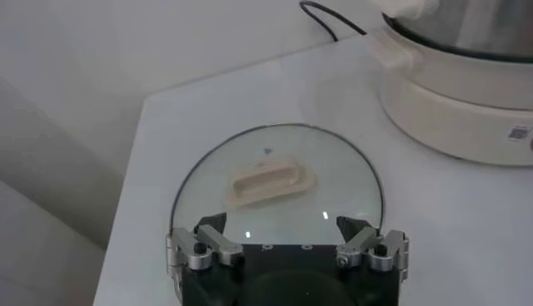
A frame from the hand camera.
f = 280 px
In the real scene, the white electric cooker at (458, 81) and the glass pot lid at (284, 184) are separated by 21.6 cm, point to point.
